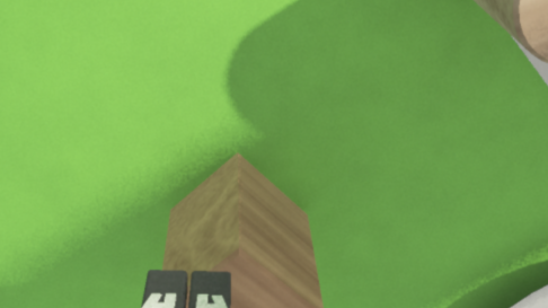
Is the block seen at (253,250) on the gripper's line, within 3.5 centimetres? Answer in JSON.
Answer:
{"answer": true}
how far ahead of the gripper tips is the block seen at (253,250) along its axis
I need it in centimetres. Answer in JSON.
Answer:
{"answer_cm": 1.1}
